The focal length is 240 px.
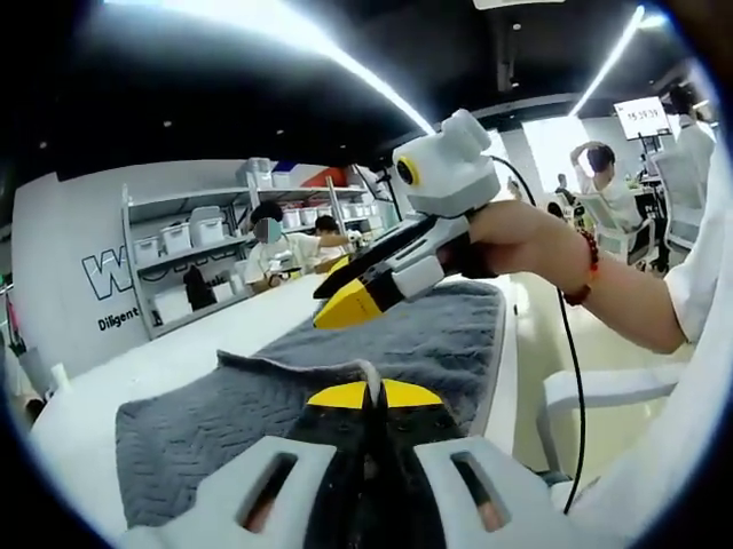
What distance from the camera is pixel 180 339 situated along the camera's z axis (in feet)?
1.92

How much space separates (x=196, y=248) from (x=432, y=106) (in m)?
4.10

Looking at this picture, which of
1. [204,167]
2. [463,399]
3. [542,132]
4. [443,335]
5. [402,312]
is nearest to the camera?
[463,399]

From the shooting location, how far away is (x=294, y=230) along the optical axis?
3.02 m

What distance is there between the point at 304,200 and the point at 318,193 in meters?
0.31

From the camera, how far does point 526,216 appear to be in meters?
0.16

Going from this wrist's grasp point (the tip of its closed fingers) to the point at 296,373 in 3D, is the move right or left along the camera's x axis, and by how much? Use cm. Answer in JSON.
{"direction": "left", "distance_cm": 6.9}

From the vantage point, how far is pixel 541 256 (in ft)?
0.55

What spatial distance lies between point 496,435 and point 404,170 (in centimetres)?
19.5

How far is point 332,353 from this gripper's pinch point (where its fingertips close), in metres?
0.16

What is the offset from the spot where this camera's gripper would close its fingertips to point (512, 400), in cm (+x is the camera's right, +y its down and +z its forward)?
(9.9, 3.6, 0.2)

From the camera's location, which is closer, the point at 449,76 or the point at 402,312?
the point at 402,312

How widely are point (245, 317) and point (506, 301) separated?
68.7cm

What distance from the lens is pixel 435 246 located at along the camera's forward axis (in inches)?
6.18

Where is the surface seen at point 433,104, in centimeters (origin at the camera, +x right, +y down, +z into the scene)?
(108.9, -290.2, 333.0)

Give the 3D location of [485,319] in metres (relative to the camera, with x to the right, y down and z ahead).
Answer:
(0.128, 0.052, 0.246)

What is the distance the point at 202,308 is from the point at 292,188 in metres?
1.93

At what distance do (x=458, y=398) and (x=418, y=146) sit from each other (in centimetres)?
17.9

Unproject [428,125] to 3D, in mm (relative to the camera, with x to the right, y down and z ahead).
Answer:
(1076, -2713, 3754)

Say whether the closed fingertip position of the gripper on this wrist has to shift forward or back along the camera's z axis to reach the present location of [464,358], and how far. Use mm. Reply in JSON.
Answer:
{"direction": "forward", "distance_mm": 65}

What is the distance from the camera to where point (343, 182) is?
14.830 feet

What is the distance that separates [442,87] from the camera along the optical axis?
9.227 feet

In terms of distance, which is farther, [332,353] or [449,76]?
[449,76]

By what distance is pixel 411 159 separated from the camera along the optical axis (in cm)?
16.0

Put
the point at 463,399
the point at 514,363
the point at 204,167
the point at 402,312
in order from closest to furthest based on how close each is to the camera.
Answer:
the point at 463,399 → the point at 514,363 → the point at 402,312 → the point at 204,167

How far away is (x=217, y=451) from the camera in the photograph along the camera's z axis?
11.7 cm

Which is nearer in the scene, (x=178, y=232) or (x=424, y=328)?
(x=424, y=328)
